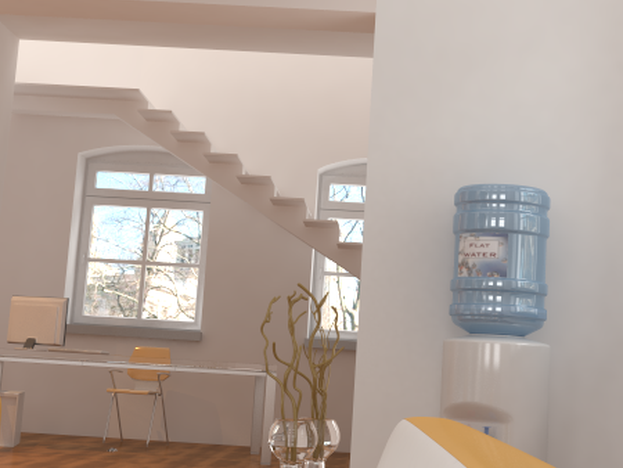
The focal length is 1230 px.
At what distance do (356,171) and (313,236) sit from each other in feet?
4.32

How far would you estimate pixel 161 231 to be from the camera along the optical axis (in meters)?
13.8

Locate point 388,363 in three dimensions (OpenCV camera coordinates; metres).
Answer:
(0.31, 0.52, 5.04)

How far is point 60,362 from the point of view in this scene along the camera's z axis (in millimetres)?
9328

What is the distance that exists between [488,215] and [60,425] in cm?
768

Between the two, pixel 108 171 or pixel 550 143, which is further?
pixel 108 171

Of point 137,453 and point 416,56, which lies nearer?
point 416,56

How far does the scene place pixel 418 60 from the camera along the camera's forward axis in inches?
203

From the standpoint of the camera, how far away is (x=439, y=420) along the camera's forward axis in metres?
2.82

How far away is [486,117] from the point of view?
5.12m

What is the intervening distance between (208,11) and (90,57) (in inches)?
164

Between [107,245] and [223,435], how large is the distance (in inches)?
129

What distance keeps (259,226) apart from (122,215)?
2750mm

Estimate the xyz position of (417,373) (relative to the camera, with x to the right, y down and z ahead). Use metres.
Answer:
(0.43, 0.56, 5.02)

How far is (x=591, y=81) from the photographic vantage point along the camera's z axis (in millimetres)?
5119

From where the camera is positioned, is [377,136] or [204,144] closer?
[377,136]

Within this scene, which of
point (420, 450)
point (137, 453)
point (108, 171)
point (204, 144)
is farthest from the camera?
point (108, 171)

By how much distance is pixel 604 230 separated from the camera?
5.05 m

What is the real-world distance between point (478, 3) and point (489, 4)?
0.05 meters

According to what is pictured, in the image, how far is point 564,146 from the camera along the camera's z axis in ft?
16.7

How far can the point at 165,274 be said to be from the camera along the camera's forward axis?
1370 centimetres

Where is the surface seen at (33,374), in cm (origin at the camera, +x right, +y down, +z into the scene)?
(-256, 129, 1155)

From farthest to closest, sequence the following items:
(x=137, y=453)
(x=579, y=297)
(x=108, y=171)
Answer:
1. (x=108, y=171)
2. (x=137, y=453)
3. (x=579, y=297)
